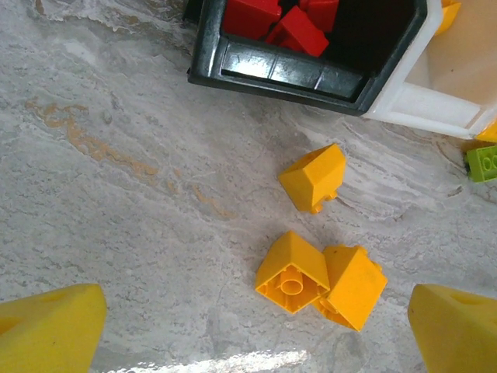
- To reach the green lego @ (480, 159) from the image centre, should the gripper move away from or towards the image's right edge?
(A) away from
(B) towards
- (B)
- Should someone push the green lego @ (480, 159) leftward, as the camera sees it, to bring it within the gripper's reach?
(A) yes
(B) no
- (A)
